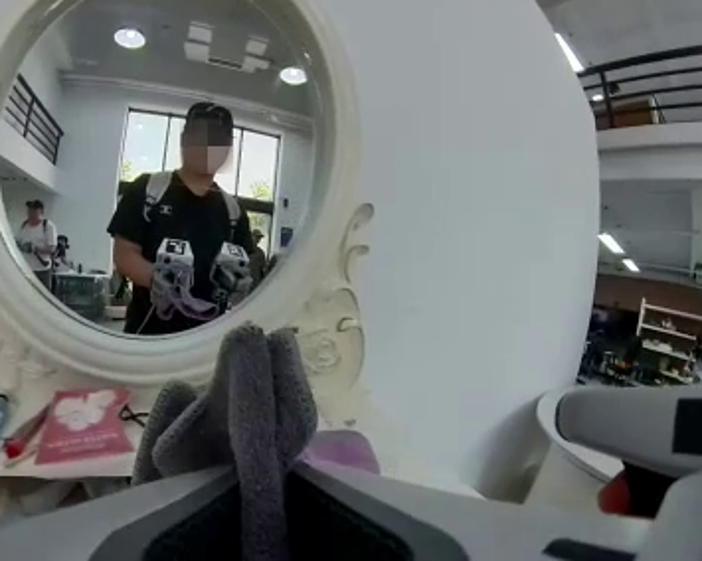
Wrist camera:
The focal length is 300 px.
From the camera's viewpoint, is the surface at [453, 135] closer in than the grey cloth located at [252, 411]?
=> no
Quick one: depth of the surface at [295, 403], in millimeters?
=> 93 mm
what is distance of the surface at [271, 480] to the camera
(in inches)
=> 3.1 in
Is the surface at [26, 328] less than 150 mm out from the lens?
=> no
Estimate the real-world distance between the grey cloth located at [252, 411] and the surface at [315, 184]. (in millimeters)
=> 388 mm
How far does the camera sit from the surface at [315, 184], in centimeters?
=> 42.8 cm
